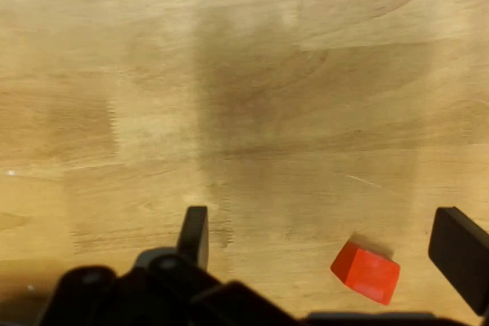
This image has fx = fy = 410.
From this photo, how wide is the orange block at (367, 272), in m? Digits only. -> 0.033
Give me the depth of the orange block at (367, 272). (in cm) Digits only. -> 32.2
